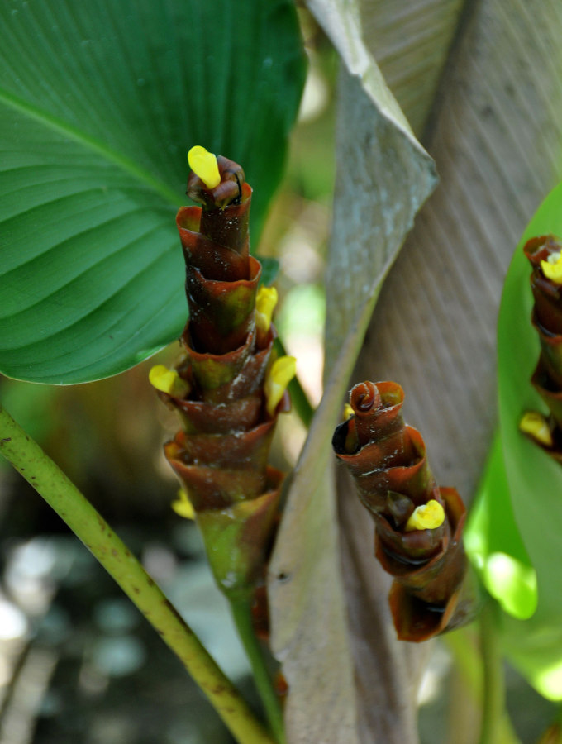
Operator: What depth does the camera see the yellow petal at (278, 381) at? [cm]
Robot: 31.5 centimeters
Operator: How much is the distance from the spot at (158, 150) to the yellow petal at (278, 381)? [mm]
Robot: 123 millimeters
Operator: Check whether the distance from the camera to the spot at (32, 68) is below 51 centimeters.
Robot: yes
